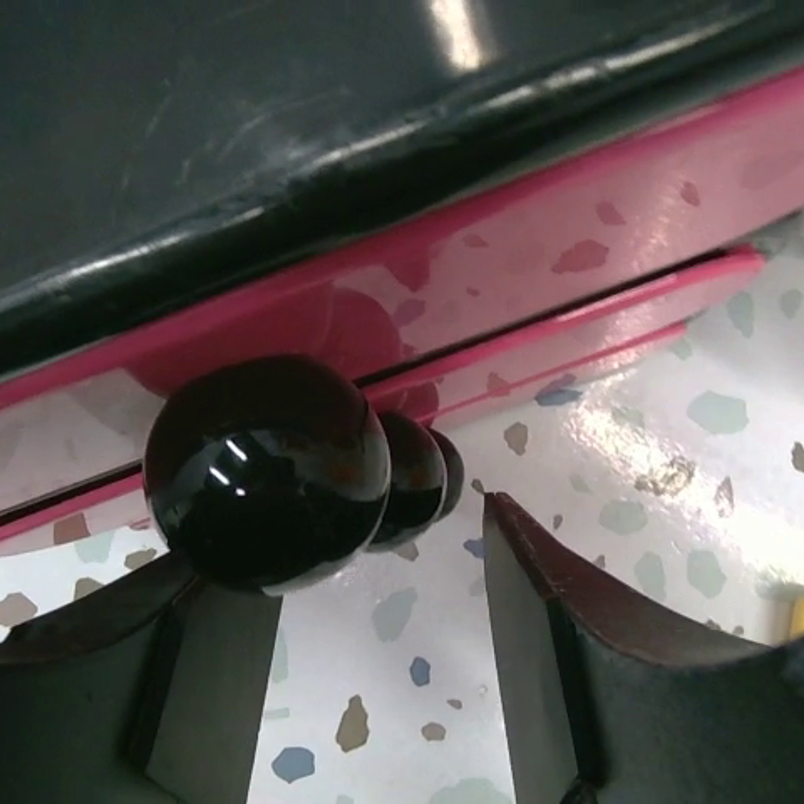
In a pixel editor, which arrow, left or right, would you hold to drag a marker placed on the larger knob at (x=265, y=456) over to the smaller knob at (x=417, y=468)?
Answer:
right
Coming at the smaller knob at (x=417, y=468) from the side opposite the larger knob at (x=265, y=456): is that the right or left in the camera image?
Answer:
right
